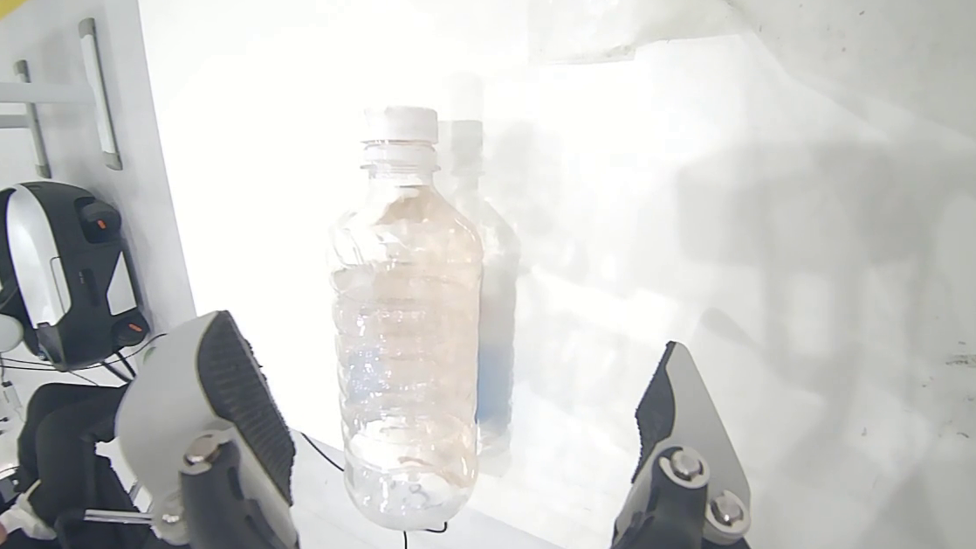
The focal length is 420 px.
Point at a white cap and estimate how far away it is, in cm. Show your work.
Pixel: (394, 123)
Edge pixels: (367, 124), (438, 125)
Span in the image = √((438 - 367)² + (125 - 124)²) = 71 px
Physical span ≈ 2.6 cm
Depth = focal length × physical span / span in the image = 420 × 2.6 / 71 = 15.4 cm
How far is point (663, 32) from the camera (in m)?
0.133
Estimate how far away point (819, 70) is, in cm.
11.6
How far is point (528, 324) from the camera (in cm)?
19.2
